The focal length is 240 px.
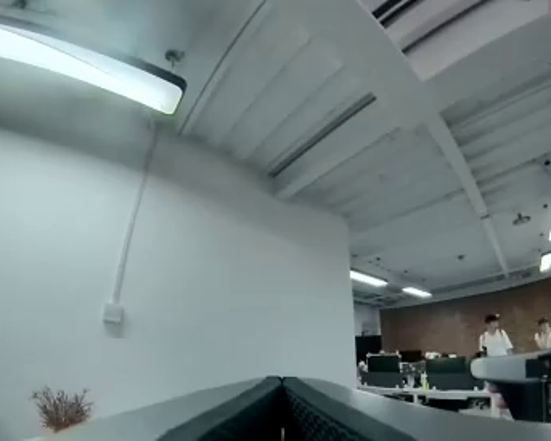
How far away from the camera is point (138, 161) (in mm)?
1442

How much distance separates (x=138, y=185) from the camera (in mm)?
1384

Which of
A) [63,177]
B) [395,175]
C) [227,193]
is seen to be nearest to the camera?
[63,177]

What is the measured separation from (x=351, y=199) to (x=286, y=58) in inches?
60.46

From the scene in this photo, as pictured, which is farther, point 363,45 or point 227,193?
point 227,193

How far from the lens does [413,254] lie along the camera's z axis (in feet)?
11.708

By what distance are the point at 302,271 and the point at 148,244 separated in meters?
1.192

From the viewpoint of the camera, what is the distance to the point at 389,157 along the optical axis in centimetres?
186.0

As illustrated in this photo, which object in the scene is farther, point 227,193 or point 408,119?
point 227,193

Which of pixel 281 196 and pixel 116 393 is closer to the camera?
pixel 116 393

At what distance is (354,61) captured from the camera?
100.7 cm

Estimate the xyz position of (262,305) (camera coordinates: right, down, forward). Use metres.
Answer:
(-0.091, 0.582, 1.589)

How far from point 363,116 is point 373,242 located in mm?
2230

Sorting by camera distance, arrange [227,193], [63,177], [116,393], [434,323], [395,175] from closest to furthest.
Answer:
[116,393] → [63,177] → [227,193] → [395,175] → [434,323]

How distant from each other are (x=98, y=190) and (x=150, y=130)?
581 mm

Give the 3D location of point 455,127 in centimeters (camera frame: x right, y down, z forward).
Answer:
(127.6, -71.4, 149.0)

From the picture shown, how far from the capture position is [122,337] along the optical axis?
3.304 ft

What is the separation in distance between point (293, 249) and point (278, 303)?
1.614 feet

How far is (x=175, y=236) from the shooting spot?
1410 mm

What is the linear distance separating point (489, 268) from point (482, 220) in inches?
111.81

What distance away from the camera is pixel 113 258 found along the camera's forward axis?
3.729 feet

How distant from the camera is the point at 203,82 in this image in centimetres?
136.3

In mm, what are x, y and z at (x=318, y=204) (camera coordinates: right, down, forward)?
(436, -167, 2443)
